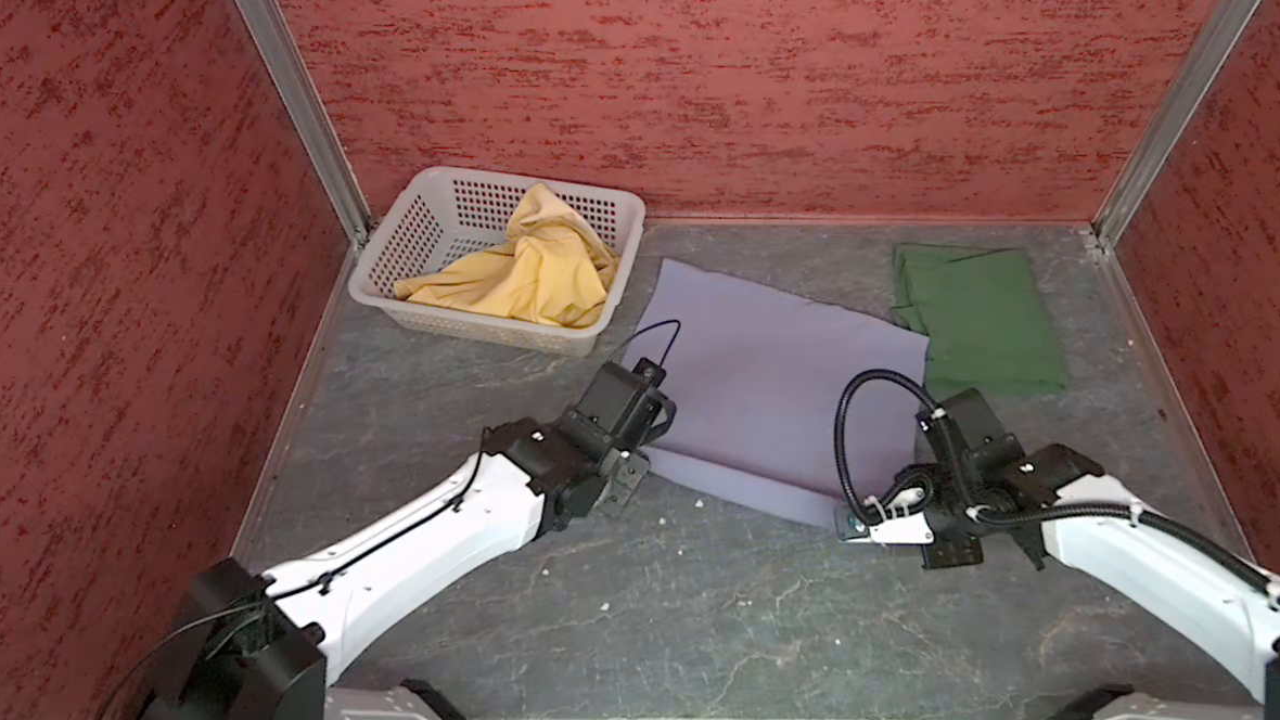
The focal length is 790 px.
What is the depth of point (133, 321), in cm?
78.0
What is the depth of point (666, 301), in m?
1.15
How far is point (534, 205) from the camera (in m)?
1.14
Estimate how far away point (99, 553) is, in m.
0.73
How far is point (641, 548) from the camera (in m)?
0.91
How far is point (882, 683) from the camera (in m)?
0.82
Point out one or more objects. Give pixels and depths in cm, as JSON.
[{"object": "white plastic laundry basket", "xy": [535, 262], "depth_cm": 98.6}, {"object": "yellow skirt", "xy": [553, 268], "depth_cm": 98.9}]
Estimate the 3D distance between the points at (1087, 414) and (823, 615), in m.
0.46
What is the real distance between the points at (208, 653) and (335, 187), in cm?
87.0
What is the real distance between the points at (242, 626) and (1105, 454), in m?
0.95
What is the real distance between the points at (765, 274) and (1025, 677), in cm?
61.4
